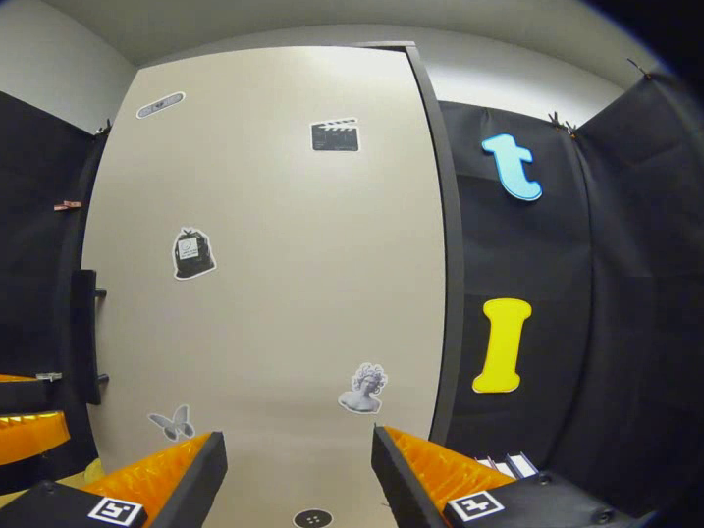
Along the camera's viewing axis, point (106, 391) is 8.3 in out.
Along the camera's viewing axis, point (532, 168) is 31.0 in out.
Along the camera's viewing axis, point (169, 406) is 8.3 in out.
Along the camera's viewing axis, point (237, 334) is 8.6 in out.
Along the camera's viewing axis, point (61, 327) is 27.3 in out.
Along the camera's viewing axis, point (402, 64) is 10.2 in out.
